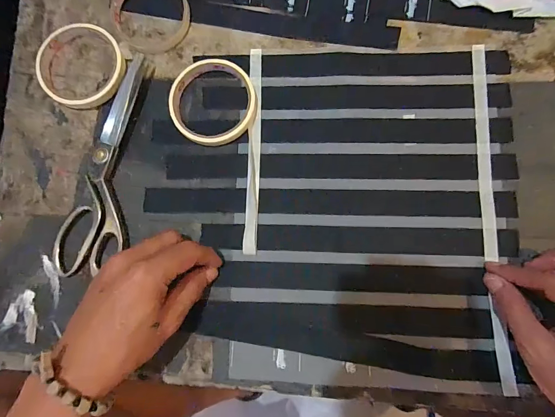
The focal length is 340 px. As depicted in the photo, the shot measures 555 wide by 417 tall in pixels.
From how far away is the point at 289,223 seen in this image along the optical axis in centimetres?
36.2

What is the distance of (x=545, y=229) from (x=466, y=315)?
0.11 metres

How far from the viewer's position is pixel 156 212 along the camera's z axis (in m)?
0.34

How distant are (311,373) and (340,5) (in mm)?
370

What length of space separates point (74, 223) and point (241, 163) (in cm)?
17.9

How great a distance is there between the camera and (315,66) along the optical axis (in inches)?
14.11

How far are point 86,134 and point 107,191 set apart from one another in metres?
0.07

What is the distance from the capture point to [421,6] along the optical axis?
350mm

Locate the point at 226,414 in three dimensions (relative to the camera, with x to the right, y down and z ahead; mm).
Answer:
(-100, 401, 656)

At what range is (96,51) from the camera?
370 millimetres

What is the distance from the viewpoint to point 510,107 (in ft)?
1.09

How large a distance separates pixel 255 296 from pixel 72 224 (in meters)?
0.20

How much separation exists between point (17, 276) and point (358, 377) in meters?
0.35

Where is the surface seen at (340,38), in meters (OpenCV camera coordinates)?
(0.067, -0.180, 0.358)

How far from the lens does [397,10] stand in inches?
13.87

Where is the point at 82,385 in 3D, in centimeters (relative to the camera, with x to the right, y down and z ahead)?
(-13.2, 12.0, 22.9)

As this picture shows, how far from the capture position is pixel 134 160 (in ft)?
1.15

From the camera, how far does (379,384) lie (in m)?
0.30

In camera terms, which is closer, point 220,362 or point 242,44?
point 220,362

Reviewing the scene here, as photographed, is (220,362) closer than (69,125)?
Yes
